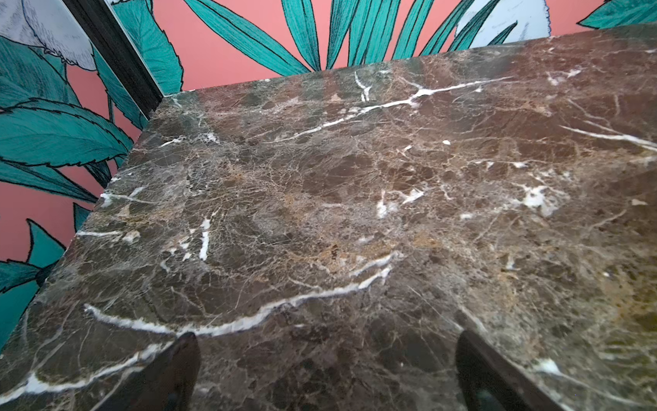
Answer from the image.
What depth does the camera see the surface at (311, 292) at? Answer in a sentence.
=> The surface at (311, 292) sits 17.8 cm from the camera.
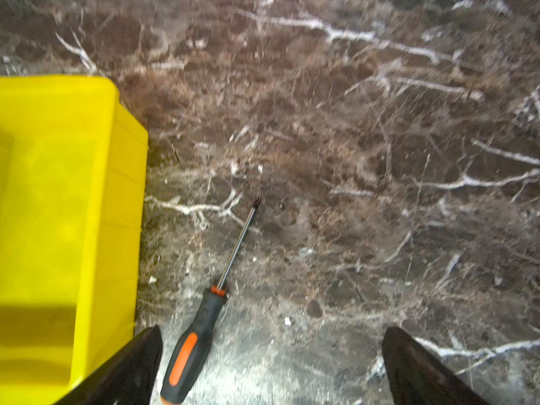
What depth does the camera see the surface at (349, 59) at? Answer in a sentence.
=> The surface at (349, 59) sits 28.1 cm from the camera.
